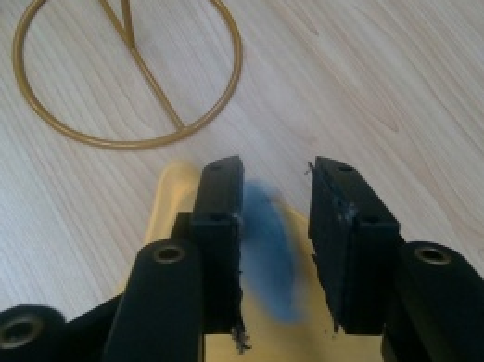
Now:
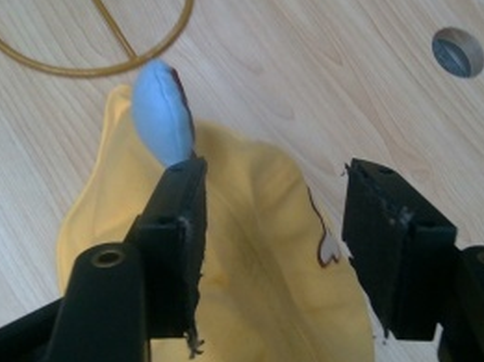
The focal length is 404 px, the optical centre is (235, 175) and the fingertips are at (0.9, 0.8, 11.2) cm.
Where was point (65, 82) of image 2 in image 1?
[110, 155]
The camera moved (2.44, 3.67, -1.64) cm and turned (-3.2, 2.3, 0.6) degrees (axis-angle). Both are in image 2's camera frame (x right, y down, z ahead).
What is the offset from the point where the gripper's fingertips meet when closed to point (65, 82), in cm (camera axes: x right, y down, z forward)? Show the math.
Same point in image 1: (110, 155)
Lens distortion: small
Corrected for the turn = (110, 155) rotated by (3.2, -2.3, -0.6) degrees = (91, 133)
Disparity in y = 133 - 82 = 51 px
Pixels from centre = 133 - 175 = -42 px
Depth = (focal length * move down - pixels from centre * move ahead) / disparity = (404 * 3.67 - (-42) * (-1.64)) / 51 = (1482.68 - 68.88) / 51 = 1413.8 / 51 = 27.7 cm
Right of the camera = (x - centre x) * depth / focal length = (65 - 235) * 27.7 / 404 = -11.7 cm
Down from the camera = (y - centre y) * depth / focal length = (82 - 175) * 27.7 / 404 = -6.4 cm
From the fingertips = (right, down, depth) - fingertips = (-11.7, -6.4, 27.7) - (0.9, 0.8, 11.2) = (-12.6, -7.2, 16.5) cm
Between the fingers? no
